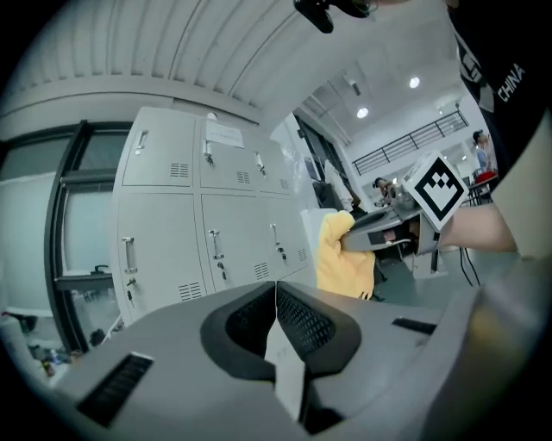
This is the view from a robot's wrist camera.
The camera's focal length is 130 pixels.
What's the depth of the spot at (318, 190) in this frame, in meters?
It's 1.552 meters away.

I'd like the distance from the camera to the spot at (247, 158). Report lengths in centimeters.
Estimated at 67.1 centimeters.

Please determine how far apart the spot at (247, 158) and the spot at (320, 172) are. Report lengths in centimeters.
I get 301.5 centimeters.

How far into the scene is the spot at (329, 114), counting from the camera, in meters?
That's 3.957 meters.

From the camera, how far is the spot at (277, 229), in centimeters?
I'd estimate 66.9 centimeters.

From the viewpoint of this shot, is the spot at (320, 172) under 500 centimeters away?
Yes

